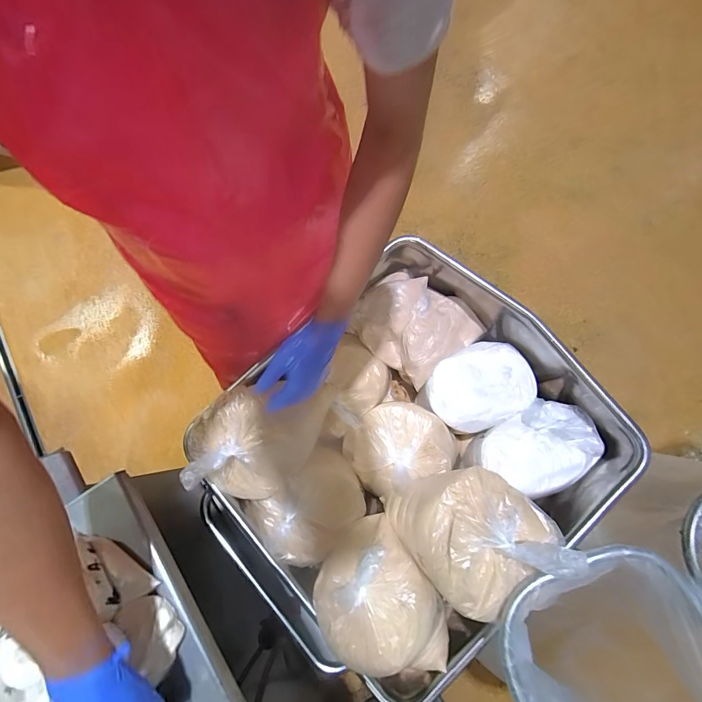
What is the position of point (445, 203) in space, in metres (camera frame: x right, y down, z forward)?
(0.417, -0.651, 1.643)

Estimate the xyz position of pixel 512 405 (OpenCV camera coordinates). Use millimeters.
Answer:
(370, 125, 849)

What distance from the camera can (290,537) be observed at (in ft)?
2.42

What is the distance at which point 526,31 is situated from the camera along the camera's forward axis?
1784 millimetres

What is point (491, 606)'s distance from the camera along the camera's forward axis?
1.920 feet

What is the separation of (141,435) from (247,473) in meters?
0.98

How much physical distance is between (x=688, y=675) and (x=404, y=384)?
0.69 metres

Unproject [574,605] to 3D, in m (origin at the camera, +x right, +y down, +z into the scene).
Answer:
(0.522, 0.595, 0.868)

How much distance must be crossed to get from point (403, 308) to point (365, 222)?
445 millimetres

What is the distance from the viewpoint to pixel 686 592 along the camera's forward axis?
555 millimetres

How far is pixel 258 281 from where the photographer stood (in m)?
0.52

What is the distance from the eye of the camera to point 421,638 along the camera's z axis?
626 mm

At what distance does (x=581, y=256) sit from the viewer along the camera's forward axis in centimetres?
157.7

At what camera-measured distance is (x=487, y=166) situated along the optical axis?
1.72 meters

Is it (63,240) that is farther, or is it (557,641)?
(63,240)

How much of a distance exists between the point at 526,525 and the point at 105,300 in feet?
5.96

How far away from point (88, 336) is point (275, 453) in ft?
4.53

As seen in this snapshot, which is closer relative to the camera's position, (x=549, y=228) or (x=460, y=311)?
(x=460, y=311)

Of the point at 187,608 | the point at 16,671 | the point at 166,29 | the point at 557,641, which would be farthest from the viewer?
the point at 557,641

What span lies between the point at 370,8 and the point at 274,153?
126 millimetres

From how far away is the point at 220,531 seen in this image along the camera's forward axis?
2.541 feet

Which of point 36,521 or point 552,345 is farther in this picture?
point 552,345

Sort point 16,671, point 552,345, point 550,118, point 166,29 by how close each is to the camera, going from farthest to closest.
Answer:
point 550,118, point 552,345, point 16,671, point 166,29
